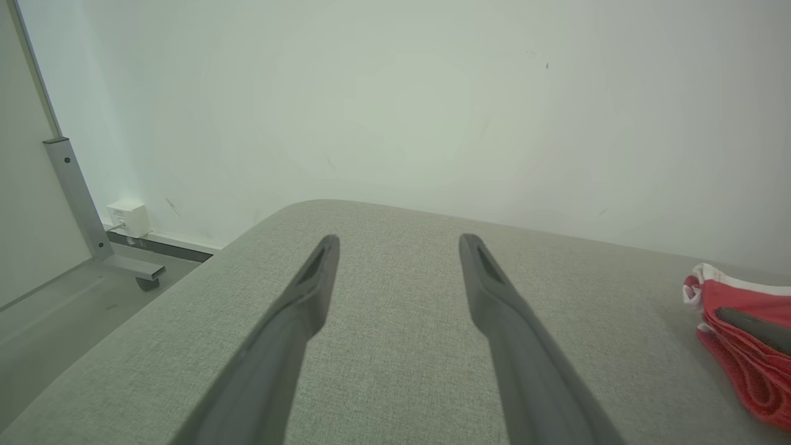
<question>Verify: width of the small white wall box > 4 cm? Answer yes or no.</question>
<answer>yes</answer>
<question>Distance of the small white wall box from the lens?</question>
<answer>82.6 cm</answer>
